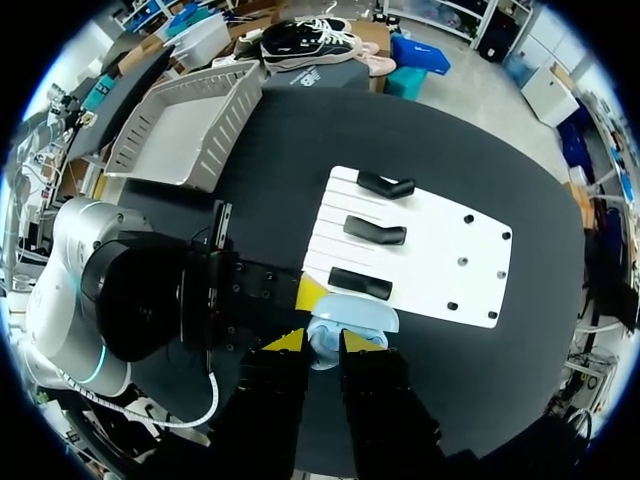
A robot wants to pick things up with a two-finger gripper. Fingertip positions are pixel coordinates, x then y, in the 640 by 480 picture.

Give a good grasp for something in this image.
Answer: [[367, 251], [375, 217]]

